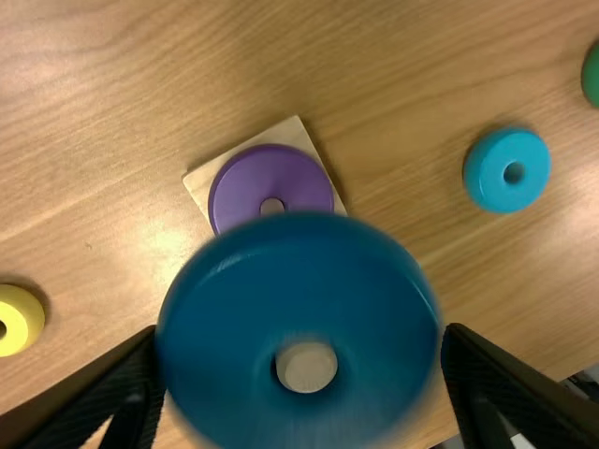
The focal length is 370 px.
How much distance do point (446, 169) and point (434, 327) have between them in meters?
0.22

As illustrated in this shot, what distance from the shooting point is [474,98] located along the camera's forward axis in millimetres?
262

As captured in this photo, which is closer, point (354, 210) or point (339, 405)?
point (339, 405)

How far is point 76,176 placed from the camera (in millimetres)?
235

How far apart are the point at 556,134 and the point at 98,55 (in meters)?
0.33

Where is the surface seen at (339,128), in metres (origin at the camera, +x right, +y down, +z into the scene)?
(0.025, -0.065, 0.253)

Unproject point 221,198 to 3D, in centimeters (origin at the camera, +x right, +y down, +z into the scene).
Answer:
(-4.8, -1.4, 21.4)

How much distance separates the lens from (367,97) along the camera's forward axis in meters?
0.25

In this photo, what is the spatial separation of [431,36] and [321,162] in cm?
11.3

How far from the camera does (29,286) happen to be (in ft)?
0.82

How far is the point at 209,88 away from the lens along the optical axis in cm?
23.3

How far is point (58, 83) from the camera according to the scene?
219mm

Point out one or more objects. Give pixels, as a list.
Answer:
- thick dark blue ring (299, 271)
- yellow ring (23, 319)

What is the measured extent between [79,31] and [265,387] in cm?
23.6

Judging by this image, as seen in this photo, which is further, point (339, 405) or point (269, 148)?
point (269, 148)

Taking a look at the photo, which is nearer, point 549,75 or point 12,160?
point 12,160

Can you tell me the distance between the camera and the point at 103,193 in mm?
240

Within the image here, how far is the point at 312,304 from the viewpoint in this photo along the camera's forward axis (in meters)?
0.07
